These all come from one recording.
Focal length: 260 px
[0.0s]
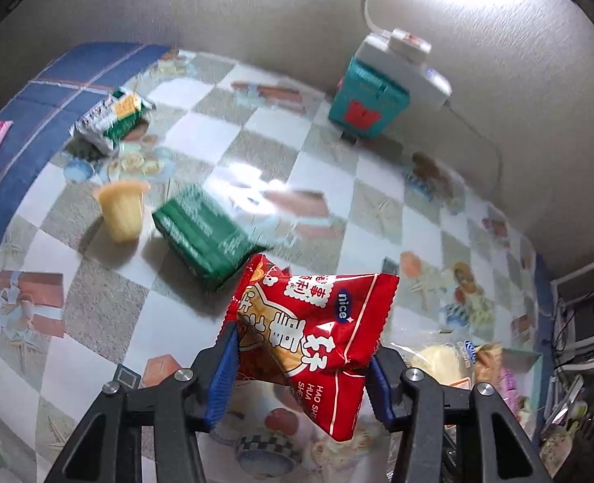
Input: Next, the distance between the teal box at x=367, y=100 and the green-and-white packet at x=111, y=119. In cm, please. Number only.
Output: 27.2
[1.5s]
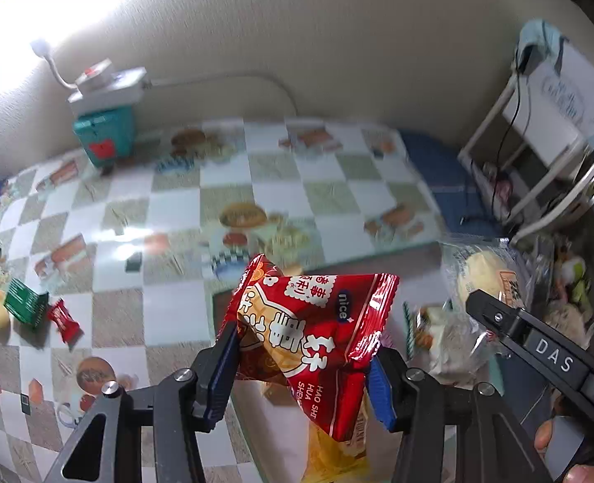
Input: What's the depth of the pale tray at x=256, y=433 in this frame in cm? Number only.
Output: 17.5
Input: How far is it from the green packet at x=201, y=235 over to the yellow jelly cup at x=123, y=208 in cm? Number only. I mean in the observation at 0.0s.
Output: 6.1
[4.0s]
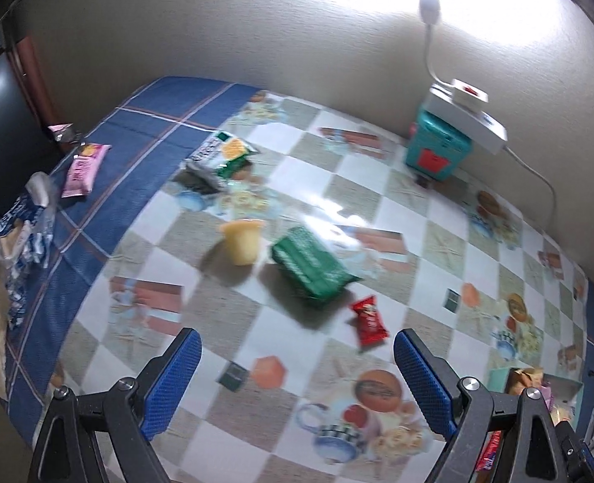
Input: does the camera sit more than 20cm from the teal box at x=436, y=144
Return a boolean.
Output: true
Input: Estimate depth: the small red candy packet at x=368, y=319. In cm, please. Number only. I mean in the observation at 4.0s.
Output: 21.6
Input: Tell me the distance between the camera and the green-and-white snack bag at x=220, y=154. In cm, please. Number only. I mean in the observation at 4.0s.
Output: 27.8
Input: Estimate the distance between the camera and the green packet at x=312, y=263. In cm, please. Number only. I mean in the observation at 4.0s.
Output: 22.5
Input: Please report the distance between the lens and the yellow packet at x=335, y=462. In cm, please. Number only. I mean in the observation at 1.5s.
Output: 13.9
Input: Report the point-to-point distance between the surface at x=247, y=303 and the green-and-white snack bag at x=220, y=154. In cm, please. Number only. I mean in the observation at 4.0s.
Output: 17.4
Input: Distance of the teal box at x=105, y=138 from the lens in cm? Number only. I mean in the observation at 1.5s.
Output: 25.6
